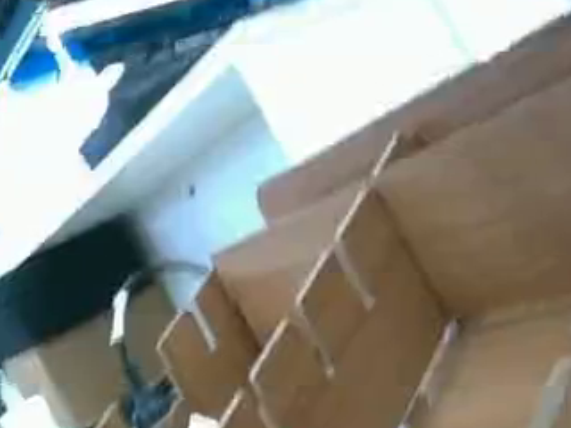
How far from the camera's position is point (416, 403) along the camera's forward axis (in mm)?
224

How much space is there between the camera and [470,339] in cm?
23.0

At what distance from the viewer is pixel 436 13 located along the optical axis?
1.892 feet

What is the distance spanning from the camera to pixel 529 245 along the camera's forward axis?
0.212 meters
